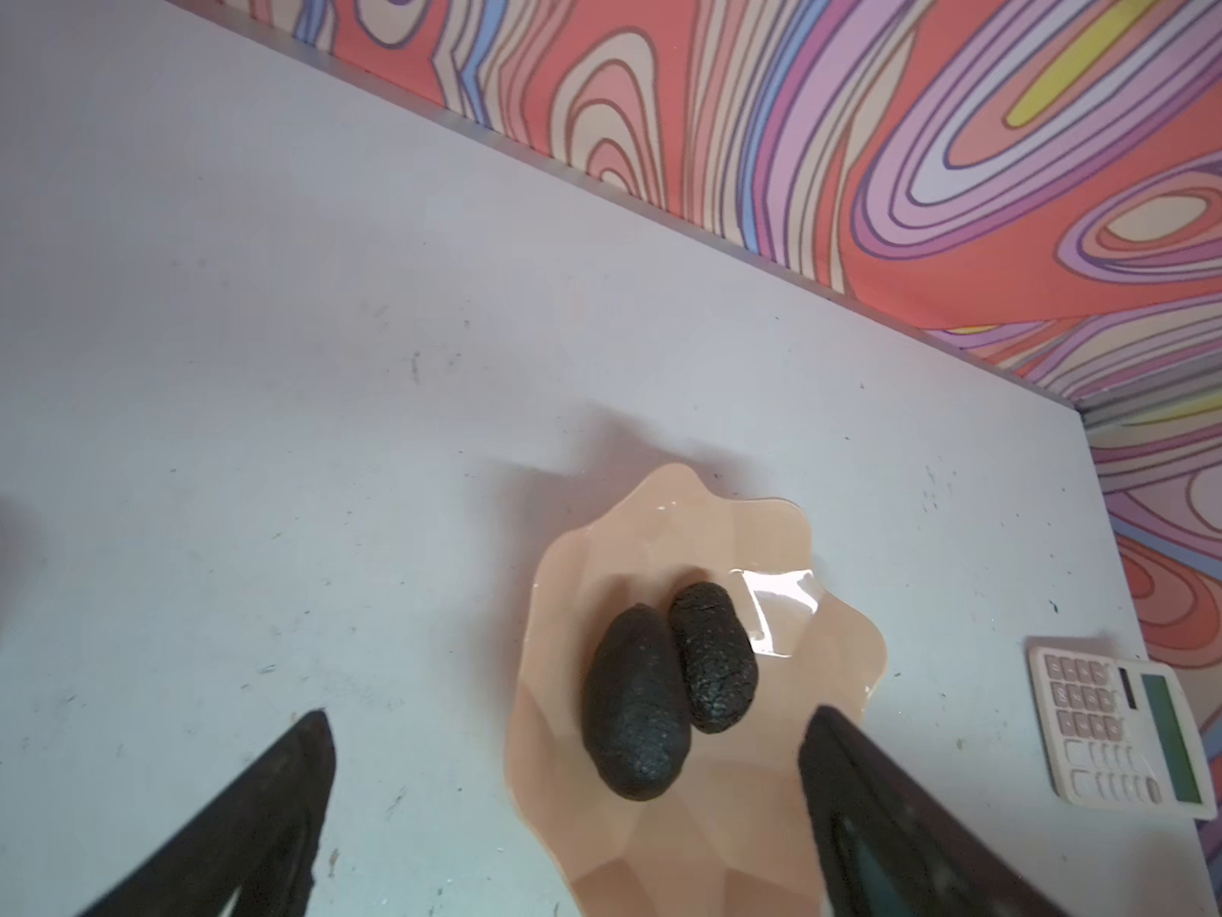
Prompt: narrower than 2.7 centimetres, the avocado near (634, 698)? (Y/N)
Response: N.

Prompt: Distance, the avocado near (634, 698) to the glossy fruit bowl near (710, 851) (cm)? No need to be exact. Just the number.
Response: 11

